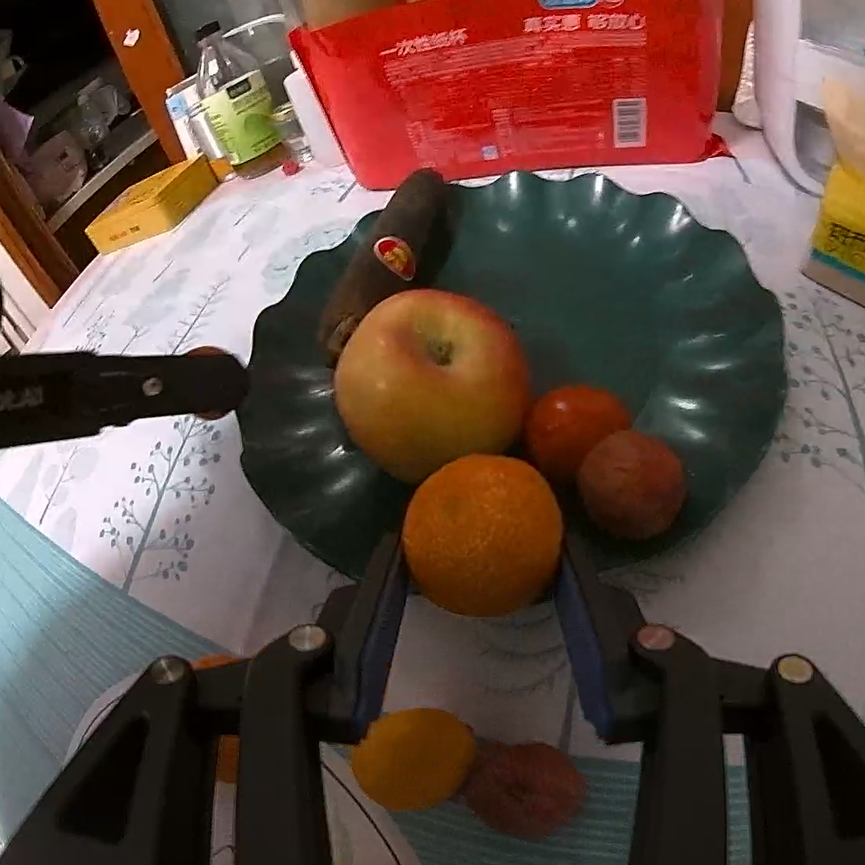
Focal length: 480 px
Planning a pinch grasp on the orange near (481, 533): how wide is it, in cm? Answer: roughly 3.8 centimetres
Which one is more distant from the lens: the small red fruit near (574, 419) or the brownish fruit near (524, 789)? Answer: the small red fruit
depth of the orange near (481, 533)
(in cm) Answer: roughly 10.1 centimetres
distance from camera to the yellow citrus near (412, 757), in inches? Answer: roughly 4.1 inches
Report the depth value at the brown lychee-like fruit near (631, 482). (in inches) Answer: roughly 5.1 inches
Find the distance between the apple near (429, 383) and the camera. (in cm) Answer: roughly 13.8 centimetres
